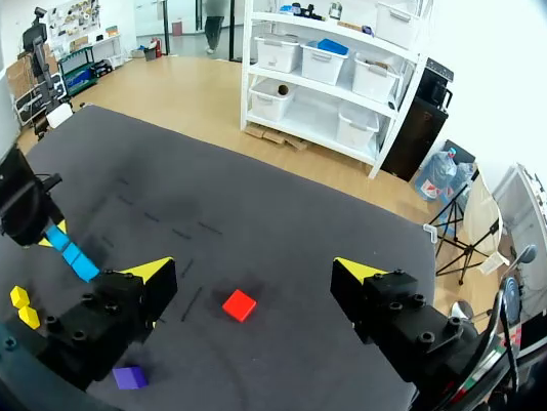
[request] Check which of the point at <295, 313> and the point at <418, 105> is farther from the camera. Tell me briefly.
[reply] The more distant is the point at <418, 105>.
[request] is the red cube at <240, 305> more distant from the lens than the point at <297, 285>
[reply] No.
[request] Not the pixel distance, the real one: how far is the red cube at <240, 305> from the point at <386, 88>, in cm? Tell me briefly.
[reply] Around 136.9 cm.
[request] what's the real distance the point at <297, 285> to the point at <418, 105>
I need it in cm. Tell me briefly.
[reply] They're about 145.8 cm apart.
[request] Give me the depth of the point at <434, 125>. I need it in cm. Tell me briefly.
[reply] 113.3 cm.
[request] Depth to the point at <126, 88>, please. I need it in cm. Tell me briefly.
[reply] The point at <126, 88> sits about 208.0 cm away.
